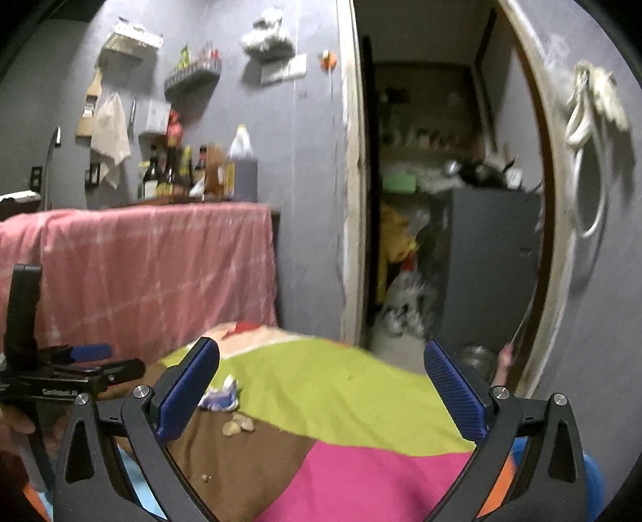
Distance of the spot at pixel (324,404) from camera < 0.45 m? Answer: Yes
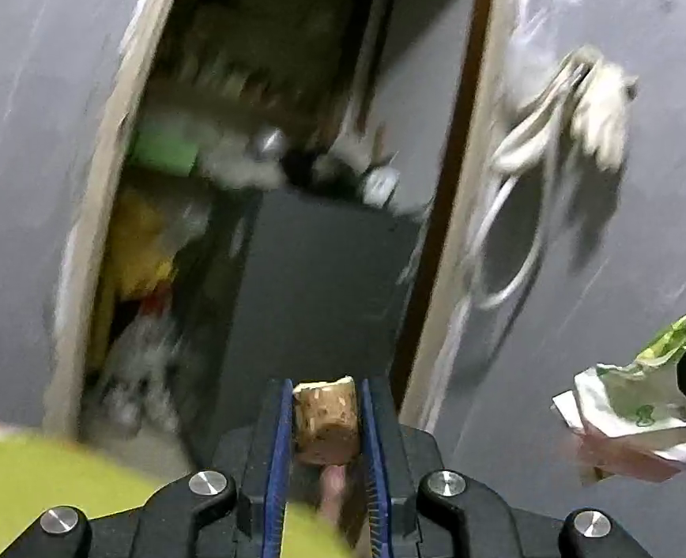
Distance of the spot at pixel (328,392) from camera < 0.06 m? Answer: No
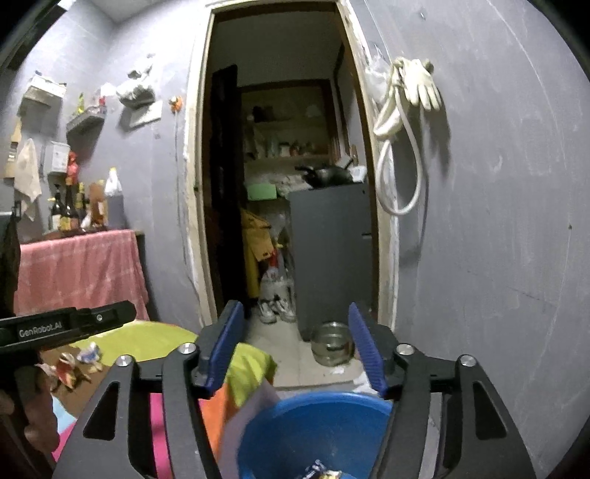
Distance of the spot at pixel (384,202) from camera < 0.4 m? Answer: No
